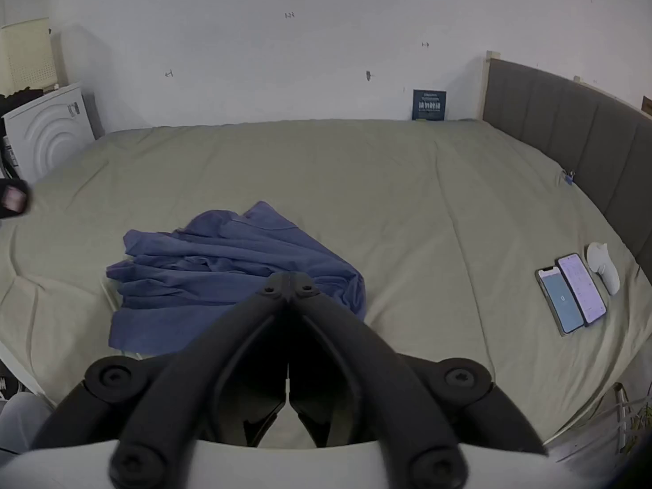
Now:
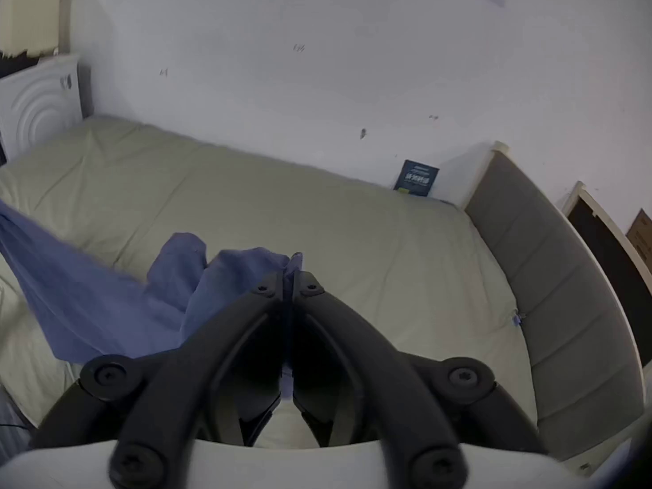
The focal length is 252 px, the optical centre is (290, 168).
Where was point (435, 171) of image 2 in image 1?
[443, 95]
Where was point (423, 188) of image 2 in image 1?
[438, 114]
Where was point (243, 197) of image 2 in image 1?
[277, 146]
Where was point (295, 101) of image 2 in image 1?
[298, 63]
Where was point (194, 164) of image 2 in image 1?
[219, 137]
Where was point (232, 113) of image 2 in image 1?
[243, 90]
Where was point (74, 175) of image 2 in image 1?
[102, 173]
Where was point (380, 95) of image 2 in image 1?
[372, 36]
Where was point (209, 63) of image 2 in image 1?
[210, 51]
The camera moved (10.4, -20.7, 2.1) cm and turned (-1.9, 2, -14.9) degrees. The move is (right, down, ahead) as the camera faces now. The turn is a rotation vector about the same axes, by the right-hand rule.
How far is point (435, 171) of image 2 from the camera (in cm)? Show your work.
Same point in image 1: (443, 95)
Lens distortion: too large to triangulate
Depth by eye ~ 103.0 cm
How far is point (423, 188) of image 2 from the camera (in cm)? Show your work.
Same point in image 1: (438, 114)
Lens distortion: too large to triangulate
Depth by eye ~ 107.9 cm
